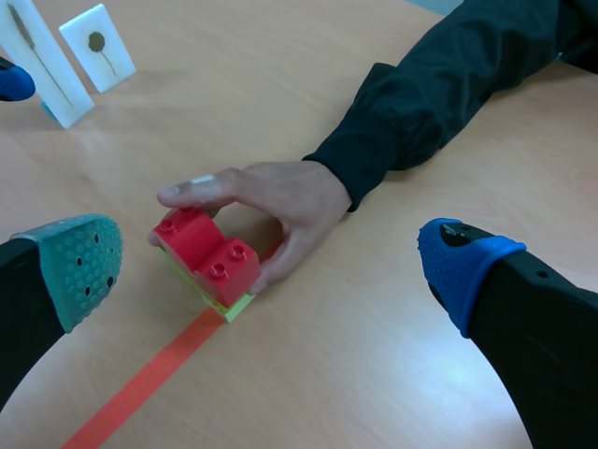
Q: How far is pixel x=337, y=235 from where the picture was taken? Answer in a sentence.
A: The estimated depth of pixel x=337, y=235 from the camera is 347 millimeters.
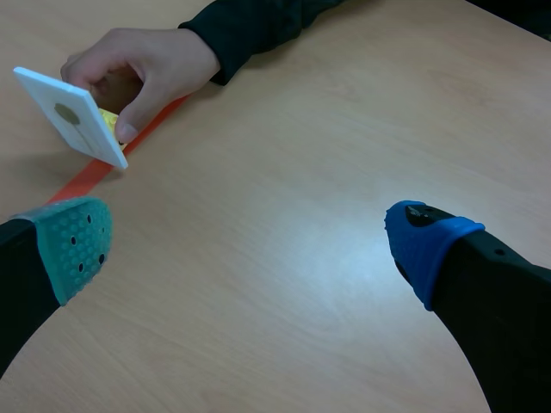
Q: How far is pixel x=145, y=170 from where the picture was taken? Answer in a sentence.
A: The estimated depth of pixel x=145, y=170 from the camera is 313 millimeters.
